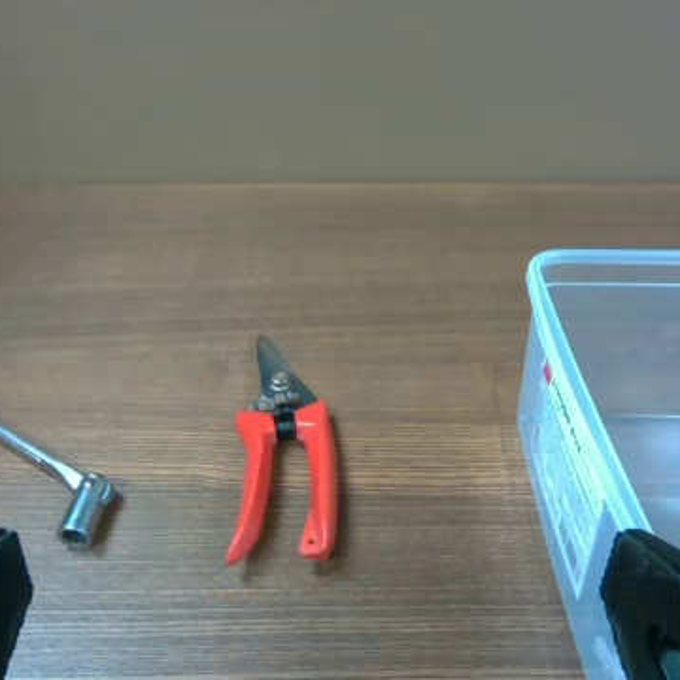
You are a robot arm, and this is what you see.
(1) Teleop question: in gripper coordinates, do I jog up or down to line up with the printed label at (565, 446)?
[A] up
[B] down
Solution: B
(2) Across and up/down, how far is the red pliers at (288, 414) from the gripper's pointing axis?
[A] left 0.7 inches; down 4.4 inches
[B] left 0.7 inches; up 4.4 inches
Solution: A
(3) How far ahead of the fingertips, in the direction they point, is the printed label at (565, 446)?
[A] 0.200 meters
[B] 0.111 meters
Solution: B
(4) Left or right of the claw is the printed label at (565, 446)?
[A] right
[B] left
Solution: A
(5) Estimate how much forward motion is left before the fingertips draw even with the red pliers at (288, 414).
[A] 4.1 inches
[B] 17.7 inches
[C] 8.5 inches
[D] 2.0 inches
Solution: C
